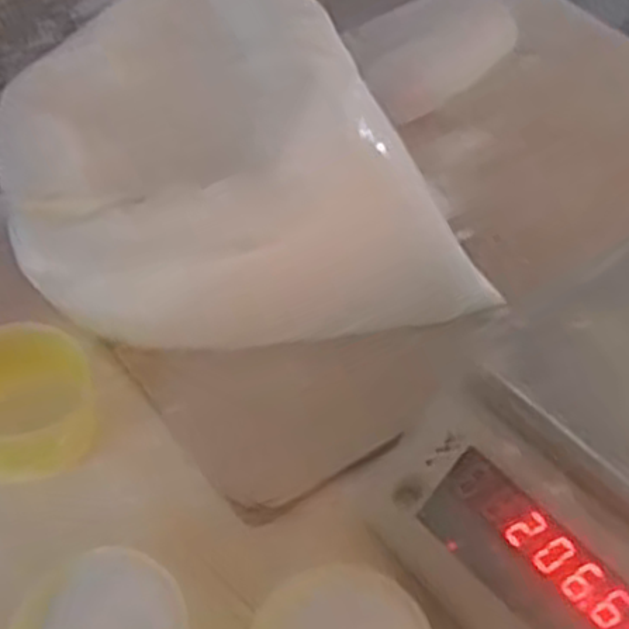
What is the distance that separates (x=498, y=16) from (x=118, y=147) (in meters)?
0.428

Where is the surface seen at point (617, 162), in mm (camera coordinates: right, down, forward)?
(243, -122, 860)

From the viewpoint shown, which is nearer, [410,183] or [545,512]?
[545,512]

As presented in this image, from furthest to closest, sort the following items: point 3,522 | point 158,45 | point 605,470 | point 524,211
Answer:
1. point 524,211
2. point 158,45
3. point 3,522
4. point 605,470

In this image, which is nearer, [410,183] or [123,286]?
[123,286]

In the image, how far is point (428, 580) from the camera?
0.610 m

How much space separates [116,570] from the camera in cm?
56.6

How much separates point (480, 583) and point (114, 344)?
28.8 centimetres

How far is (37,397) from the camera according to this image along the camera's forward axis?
2.231 feet

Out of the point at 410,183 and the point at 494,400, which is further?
the point at 410,183

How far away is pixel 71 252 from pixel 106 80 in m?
0.131

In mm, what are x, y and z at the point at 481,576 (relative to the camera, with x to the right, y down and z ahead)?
(92, 143, 592)

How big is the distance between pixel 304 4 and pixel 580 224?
0.905 feet

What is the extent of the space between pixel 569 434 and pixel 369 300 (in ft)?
0.632

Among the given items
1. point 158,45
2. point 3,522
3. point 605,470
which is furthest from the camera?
point 158,45

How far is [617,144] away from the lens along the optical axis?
2.857ft

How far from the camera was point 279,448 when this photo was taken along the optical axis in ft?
2.263

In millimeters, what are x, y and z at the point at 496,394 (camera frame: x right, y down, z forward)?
(100, 44, 593)

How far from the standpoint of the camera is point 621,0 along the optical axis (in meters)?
2.272

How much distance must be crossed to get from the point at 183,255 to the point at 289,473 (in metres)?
0.155

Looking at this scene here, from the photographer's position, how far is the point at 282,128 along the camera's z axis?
703 millimetres

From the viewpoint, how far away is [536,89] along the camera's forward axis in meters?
0.906

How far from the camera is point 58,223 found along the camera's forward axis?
599 millimetres
